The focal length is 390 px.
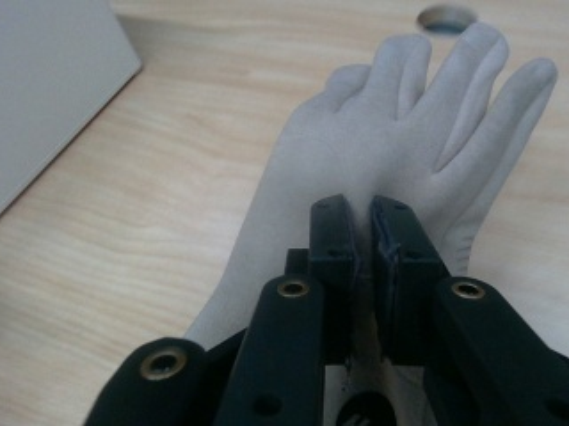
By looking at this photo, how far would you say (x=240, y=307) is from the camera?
0.10m

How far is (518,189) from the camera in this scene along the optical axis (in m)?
0.21

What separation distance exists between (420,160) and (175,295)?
159 millimetres

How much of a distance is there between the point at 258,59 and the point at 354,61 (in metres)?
0.08

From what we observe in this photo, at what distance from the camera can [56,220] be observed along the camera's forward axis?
10.43 inches

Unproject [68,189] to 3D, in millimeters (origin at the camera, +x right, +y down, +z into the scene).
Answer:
(-148, -17, 280)

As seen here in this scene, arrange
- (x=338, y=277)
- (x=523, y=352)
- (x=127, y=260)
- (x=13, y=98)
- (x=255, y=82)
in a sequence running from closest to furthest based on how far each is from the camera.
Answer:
(x=523, y=352)
(x=338, y=277)
(x=127, y=260)
(x=13, y=98)
(x=255, y=82)

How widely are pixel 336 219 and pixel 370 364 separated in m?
0.03

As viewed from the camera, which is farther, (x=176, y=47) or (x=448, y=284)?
(x=176, y=47)

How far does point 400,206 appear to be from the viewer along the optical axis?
0.09 m

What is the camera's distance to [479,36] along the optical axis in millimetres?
149

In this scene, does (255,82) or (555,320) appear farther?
(255,82)

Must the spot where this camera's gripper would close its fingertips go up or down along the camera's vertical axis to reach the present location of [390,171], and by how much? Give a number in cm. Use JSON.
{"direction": "up", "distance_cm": 1.8}

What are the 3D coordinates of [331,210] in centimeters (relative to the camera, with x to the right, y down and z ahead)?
(1.1, -0.1, 8.8)

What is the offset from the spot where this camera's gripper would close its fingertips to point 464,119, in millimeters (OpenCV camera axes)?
(41, -38, 12)

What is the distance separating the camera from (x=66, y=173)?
0.29m

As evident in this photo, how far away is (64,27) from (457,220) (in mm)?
290

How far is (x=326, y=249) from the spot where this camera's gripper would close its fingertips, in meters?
0.04

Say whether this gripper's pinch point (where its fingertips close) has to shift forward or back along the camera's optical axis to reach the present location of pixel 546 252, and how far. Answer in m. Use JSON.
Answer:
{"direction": "forward", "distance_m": 0.080}

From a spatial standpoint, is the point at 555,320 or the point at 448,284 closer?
the point at 448,284

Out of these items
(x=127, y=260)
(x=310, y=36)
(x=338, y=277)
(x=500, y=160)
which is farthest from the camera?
(x=310, y=36)

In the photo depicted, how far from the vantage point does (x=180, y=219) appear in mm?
248

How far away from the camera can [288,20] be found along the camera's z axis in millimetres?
356

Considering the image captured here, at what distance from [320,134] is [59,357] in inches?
7.39

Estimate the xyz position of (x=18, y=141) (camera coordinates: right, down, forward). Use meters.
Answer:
(-0.174, -0.048, 0.270)

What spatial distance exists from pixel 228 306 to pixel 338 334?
3.7cm

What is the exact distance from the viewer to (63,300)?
0.755ft
